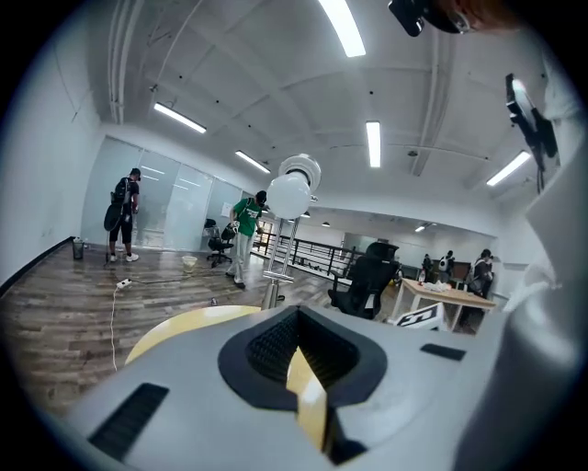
Identify the one closer to the camera: the spot at pixel <224, 277> or the spot at pixel <214, 161>. -> The spot at pixel <224, 277>
Identify the one closer to the camera: the spot at pixel <228, 205> or the spot at pixel <359, 143>. -> The spot at pixel <359, 143>
Identify the one closer to the camera: the spot at pixel <302, 269> or the spot at pixel <344, 222>. -> The spot at pixel <302, 269>
Next, the distance between the spot at pixel <256, 111> and the spot at pixel <214, 161>. -> ~208 cm
From the spot at pixel <228, 205>, how far is the spot at pixel <224, 277>? -> ~286 cm
Can you tell how far the spot at pixel <256, 111> is from the camera? -> ~264 cm
